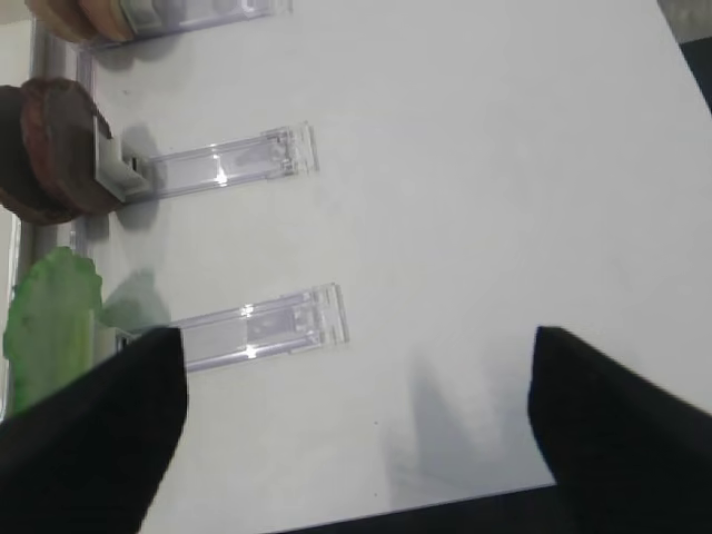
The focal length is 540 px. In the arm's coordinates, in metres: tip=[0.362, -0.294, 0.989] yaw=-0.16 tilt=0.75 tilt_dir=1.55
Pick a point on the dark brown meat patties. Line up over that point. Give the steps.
Dark brown meat patties: pixel (50, 150)
Where the gripper would land: (399, 420)
Offset right in the image ~ -0.187 m
Offset up in the image ~ 0.139 m
Image right, in the arm's axes = (cos(yaw), sin(yaw)) = (cos(-0.16), sin(-0.16)) = (0.987, -0.159)
Image up, in the arm's axes = (-sin(yaw), cos(yaw)) = (0.159, 0.987)
Move = offset right * image right + offset up * image up = -0.187 * (0.987, -0.159) + 0.139 * (0.159, 0.987) = (-0.162, 0.167) m
Target = tip + move = (0.362, -0.294) + (-0.162, 0.167) = (0.200, -0.127) m
Distance to move = sqrt((-0.162)**2 + 0.167**2) = 0.233 m
Lined up before the move (within 0.02 m)? 0.233 >= 0.02, so no
